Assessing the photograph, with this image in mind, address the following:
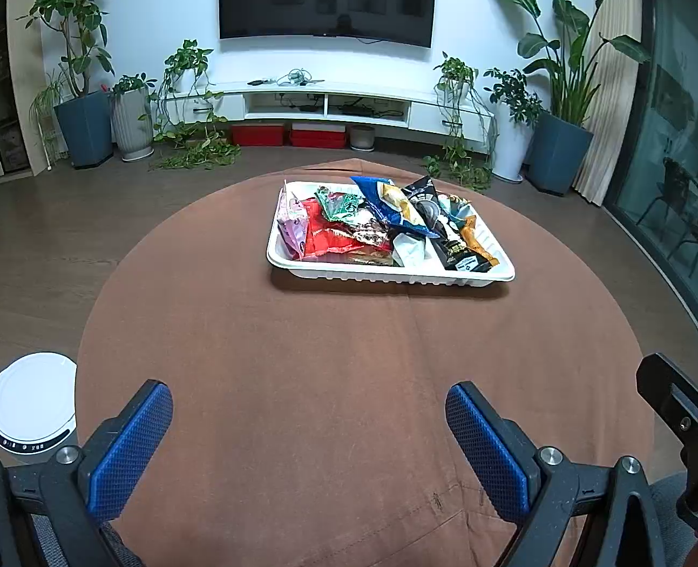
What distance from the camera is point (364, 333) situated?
287 mm

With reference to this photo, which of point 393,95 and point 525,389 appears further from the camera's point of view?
point 393,95

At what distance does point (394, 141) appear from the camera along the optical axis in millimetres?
1973

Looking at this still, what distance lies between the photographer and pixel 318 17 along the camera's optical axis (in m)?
1.535

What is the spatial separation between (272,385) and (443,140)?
1.977 m

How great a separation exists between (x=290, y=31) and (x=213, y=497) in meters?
2.198

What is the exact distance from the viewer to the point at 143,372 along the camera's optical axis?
22.4 cm

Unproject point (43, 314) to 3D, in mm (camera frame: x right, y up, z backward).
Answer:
(-1008, -95, -764)

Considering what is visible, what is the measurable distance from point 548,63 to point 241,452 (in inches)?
94.46

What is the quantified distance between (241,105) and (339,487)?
6.467ft

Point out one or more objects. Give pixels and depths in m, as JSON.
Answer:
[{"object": "black-and-gold bag", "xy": [454, 245], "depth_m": 0.380}, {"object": "red packet", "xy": [327, 237], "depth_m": 0.358}, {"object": "pink packet", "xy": [293, 224], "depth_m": 0.349}, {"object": "white ribbed plastic tray", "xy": [389, 274], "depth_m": 0.321}, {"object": "blue bag", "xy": [386, 202], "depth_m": 0.395}, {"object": "brown cloth-covered round table", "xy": [297, 353], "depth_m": 0.259}]

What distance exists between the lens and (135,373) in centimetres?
22.1

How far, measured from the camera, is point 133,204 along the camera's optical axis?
1301 millimetres

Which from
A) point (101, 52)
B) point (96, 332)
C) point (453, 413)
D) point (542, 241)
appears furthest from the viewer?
point (101, 52)

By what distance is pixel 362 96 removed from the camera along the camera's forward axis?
67.07 inches

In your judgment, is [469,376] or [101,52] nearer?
[469,376]

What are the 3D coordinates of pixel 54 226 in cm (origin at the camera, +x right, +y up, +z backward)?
(-140.7, 29.5, -113.3)

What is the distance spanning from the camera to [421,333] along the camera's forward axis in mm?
295
